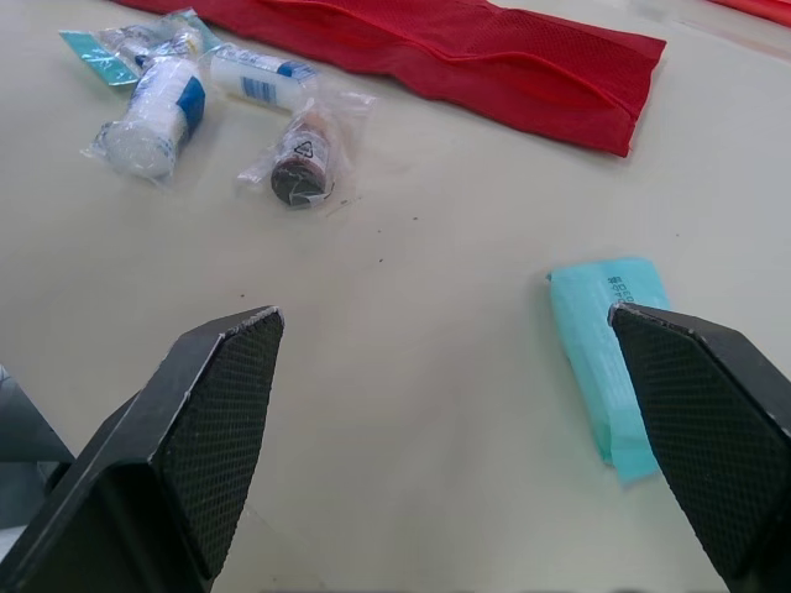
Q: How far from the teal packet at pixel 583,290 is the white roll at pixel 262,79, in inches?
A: 9.1 inches
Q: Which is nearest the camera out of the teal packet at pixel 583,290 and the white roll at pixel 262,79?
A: The teal packet is the nearer one.
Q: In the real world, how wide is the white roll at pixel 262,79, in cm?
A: Probably around 2.9 centimetres.
